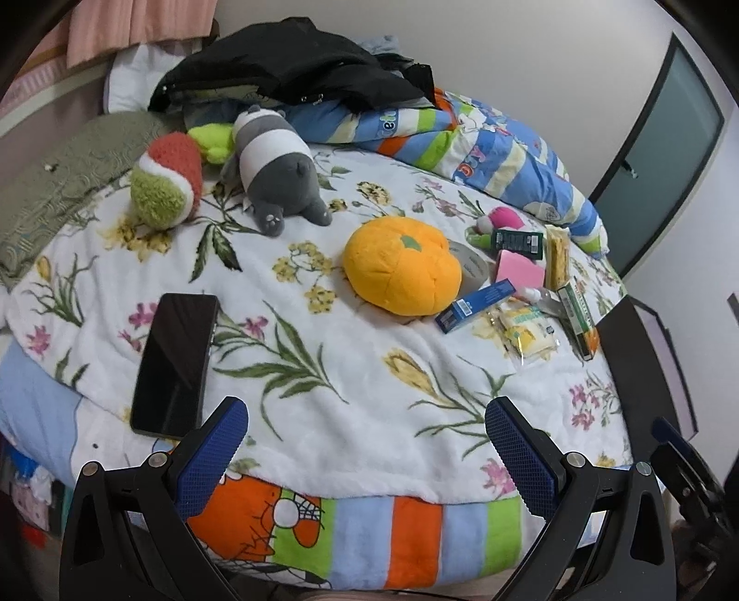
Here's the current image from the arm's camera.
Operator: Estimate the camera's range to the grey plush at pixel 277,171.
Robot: 35.1 cm
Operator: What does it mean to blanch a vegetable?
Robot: It means briefly boiling it and then cooling it quickly in ice water.
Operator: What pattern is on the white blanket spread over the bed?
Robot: It has a floral pattern of flowers and green leaves.
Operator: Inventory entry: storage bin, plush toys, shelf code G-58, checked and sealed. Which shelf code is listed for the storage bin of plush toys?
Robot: The listed shelf code is G-58.
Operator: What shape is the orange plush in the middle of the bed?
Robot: It is round and slightly flattened, like a pumpkin.
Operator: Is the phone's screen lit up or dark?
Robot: Dark
